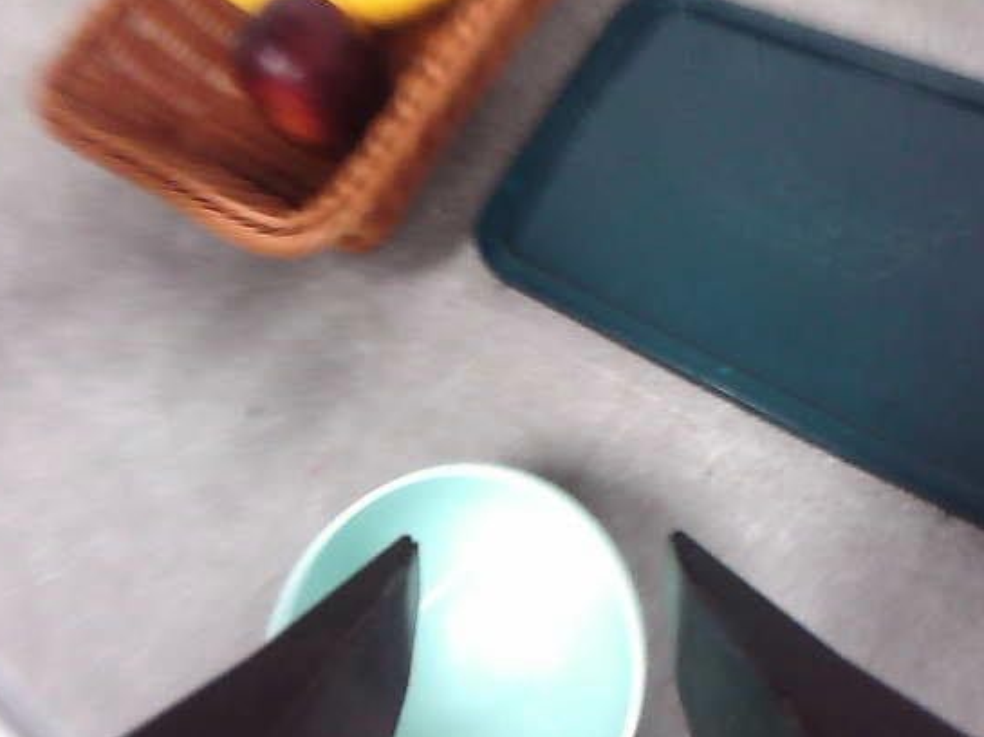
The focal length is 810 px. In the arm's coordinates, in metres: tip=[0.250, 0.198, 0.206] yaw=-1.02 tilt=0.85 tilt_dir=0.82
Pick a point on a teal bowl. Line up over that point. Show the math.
Teal bowl: at (526, 689)
Where the gripper would land: (689, 668)
Error right in the image ≈ -0.058 m
Error up in the image ≈ -0.007 m
Image right, in the arm's axes = (cos(yaw), sin(yaw)) = (cos(-1.02), sin(-1.02)) = (0.523, -0.852)
Image up, in the arm's axes = (-sin(yaw), cos(yaw)) = (0.852, 0.523)
Move = error right * image right + error up * image up = -0.058 * (0.523, -0.852) + (-0.007) * (0.852, 0.523) = (-0.036, 0.046) m
New position = tip + move = (0.250, 0.198) + (-0.036, 0.046) = (0.214, 0.244) m
Length of the move = sqrt((-0.036)^2 + 0.046^2) = 0.058 m
Lined up before the move (within 0.02 m)? 0.058 >= 0.02, so no
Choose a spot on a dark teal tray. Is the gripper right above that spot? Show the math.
Dark teal tray: at (842, 232)
Where the gripper would land: (689, 668)
Error right in the image ≈ 0.072 m
Error up in the image ≈ 0.159 m
Image right, in the arm's axes = (cos(yaw), sin(yaw)) = (cos(-1.02), sin(-1.02)) = (0.523, -0.852)
Image up, in the arm's axes = (-sin(yaw), cos(yaw)) = (0.852, 0.523)
Move = error right * image right + error up * image up = 0.072 * (0.523, -0.852) + 0.159 * (0.852, 0.523) = (0.173, 0.022) m
New position = tip + move = (0.250, 0.198) + (0.173, 0.022) = (0.423, 0.220) m
Length of the move = sqrt(0.173^2 + 0.022^2) = 0.174 m
Lined up (within 0.02 m)? 0.174 >= 0.02, so no
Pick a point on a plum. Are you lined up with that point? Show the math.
Plum: at (313, 69)
Where the gripper would land: (689, 668)
Error right in the image ≈ -0.130 m
Error up in the image ≈ 0.231 m
Image right, in the arm's axes = (cos(yaw), sin(yaw)) = (cos(-1.02), sin(-1.02)) = (0.523, -0.852)
Image up, in the arm's axes = (-sin(yaw), cos(yaw)) = (0.852, 0.523)
Move = error right * image right + error up * image up = -0.130 * (0.523, -0.852) + 0.231 * (0.852, 0.523) = (0.129, 0.232) m
New position = tip + move = (0.250, 0.198) + (0.129, 0.232) = (0.379, 0.430) m
Length of the move = sqrt(0.129^2 + 0.232^2) = 0.265 m
Lined up (within 0.02 m)? 0.265 >= 0.02, so no
